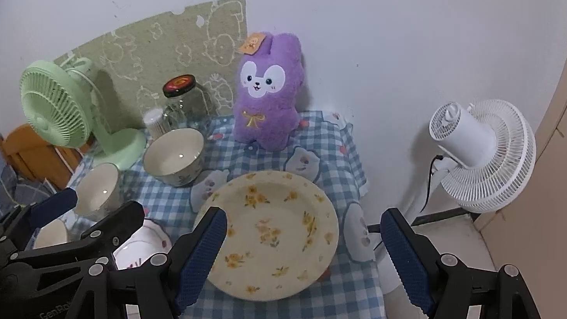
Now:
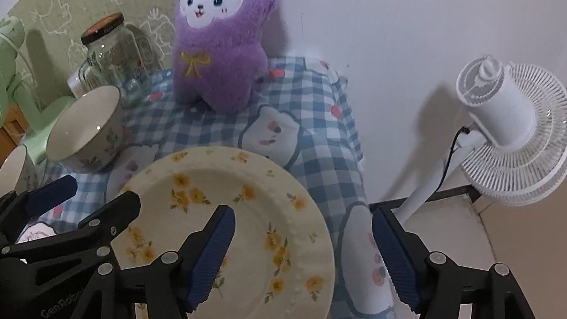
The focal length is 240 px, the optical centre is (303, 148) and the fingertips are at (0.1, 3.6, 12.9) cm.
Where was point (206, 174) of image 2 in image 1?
[268, 186]
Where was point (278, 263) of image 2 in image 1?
[309, 230]
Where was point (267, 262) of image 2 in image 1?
[303, 231]
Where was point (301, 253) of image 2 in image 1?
[321, 224]
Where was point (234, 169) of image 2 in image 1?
[285, 183]
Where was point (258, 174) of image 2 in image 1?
[299, 185]
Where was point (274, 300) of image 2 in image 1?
[308, 249]
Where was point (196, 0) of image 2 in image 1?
[254, 79]
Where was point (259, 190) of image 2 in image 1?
[299, 193]
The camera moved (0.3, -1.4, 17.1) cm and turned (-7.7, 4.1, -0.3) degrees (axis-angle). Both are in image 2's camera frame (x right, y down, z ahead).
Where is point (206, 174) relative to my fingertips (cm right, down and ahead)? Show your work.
In image 1: (268, 186)
Lens distortion: too large to triangulate
Depth by eye: about 19.9 cm
Right of the camera: about -8.6 cm
Down from the camera: about 2.3 cm
Offset = (right, down, depth) - fingertips = (-8.6, 2.3, 19.9) - (0.1, 3.6, 12.9) = (-8.7, -1.3, 7.0) cm
Between the fingers? no
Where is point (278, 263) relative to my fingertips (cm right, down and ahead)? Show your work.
In image 1: (309, 230)
Lens distortion: small
Without the rotation = (309, 230) rotated by (7.7, -4.1, 0.3) degrees = (292, 195)
Shift in y = 195 - 263 = -68 px
Pixels from centre = 195 - 148 = 47 px
Depth = (focal length * move down - pixels from centre * move ahead) / shift = (240 * (-1.4) - 47 * 17.1) / (-68) = (-336 - 803.7) / (-68) = -1139.7 / (-68) = 16.8 cm
Right of the camera: about -1.9 cm
Down from the camera: about 8.8 cm
Offset = (right, down, depth) - fingertips = (-1.9, 8.8, 16.8) - (0.1, 3.6, 12.9) = (-2.0, 5.2, 3.9) cm
Between the fingers? no
